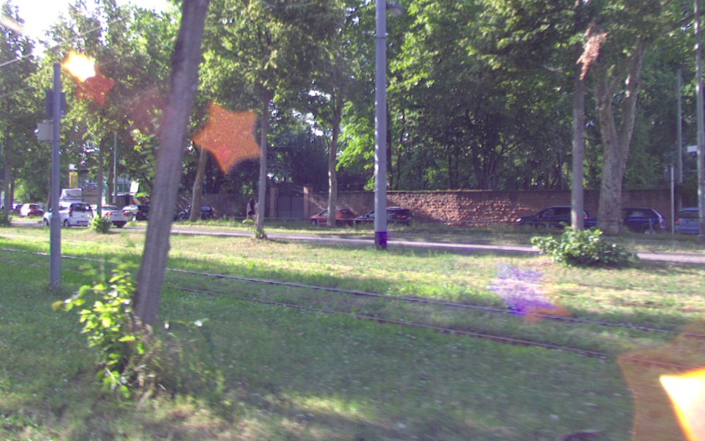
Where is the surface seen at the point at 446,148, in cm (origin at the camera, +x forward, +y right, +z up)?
(3907, 603, 456)

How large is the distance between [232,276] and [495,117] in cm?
2730

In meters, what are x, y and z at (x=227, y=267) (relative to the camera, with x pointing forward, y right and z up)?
(12.61, -2.69, -0.99)

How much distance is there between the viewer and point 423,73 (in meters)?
23.2

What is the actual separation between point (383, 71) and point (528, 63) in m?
19.5

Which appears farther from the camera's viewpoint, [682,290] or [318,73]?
[318,73]

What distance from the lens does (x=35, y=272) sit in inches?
449

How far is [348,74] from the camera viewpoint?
802 inches

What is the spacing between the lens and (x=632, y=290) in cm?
974

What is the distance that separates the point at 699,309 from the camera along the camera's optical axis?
26.2 ft

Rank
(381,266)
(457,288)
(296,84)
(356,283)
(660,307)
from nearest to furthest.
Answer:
(660,307)
(457,288)
(356,283)
(381,266)
(296,84)

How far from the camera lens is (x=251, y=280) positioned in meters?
10.7

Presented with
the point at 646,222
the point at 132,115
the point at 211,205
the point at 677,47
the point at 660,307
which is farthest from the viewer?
the point at 211,205

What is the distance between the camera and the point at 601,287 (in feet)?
33.1

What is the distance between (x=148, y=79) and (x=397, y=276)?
17.1 meters

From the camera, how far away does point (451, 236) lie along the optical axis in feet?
84.1

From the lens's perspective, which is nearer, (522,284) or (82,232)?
(522,284)

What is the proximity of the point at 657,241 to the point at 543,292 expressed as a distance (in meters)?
17.3

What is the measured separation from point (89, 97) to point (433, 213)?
25527 millimetres

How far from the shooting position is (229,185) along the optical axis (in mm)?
57796

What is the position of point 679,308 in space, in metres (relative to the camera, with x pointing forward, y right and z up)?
(8.22, 4.22, -1.09)

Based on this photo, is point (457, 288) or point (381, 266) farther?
point (381, 266)

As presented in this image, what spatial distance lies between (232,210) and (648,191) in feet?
113
